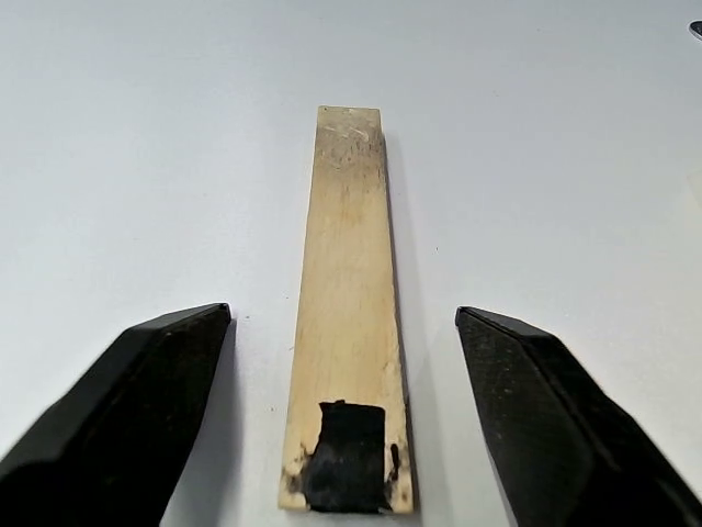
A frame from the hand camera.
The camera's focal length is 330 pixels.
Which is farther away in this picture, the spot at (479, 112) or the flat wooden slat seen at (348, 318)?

spot at (479, 112)

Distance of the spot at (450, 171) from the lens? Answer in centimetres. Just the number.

14.0

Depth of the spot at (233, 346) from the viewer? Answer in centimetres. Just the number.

9.7

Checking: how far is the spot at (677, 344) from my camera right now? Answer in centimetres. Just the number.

10.5

